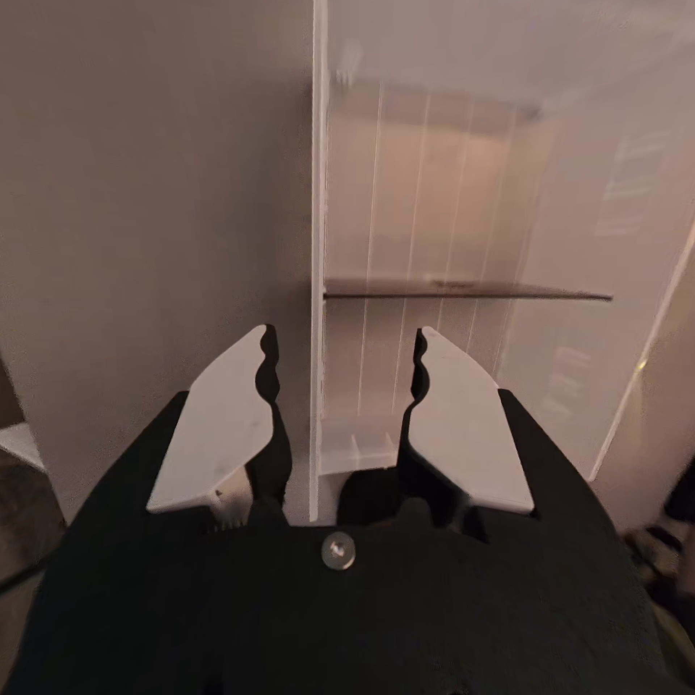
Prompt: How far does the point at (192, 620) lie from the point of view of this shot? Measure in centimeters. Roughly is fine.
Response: 4

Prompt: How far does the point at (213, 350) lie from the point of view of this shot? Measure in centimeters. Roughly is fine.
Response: 23

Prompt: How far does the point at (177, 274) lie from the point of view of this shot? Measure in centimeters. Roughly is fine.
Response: 21

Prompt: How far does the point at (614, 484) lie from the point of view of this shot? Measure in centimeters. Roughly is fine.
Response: 41

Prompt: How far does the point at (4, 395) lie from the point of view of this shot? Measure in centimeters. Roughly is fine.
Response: 78

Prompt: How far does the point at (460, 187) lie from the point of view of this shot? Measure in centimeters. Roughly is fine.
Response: 23

